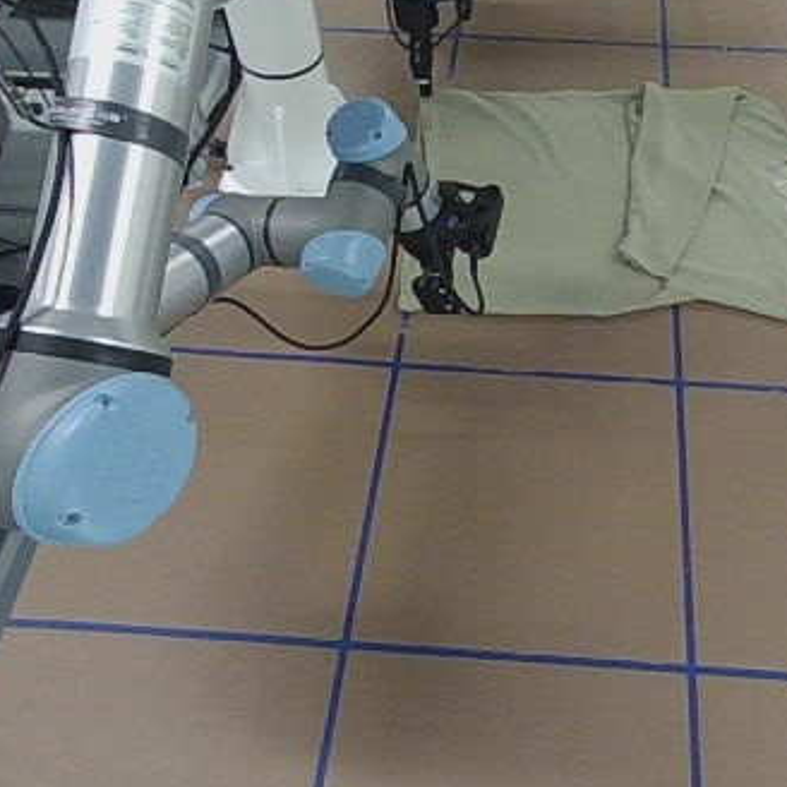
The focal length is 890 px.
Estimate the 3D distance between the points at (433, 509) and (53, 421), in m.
0.62
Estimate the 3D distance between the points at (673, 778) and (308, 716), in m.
0.40
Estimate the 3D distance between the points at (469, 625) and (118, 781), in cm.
40.4
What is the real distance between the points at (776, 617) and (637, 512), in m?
0.21
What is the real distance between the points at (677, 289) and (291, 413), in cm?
58.8
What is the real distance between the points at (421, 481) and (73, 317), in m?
0.63
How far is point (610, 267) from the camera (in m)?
1.37
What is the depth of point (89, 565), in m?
1.08
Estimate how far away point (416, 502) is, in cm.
112.9
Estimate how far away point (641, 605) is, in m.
1.05
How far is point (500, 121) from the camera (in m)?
1.56
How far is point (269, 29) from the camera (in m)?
1.21
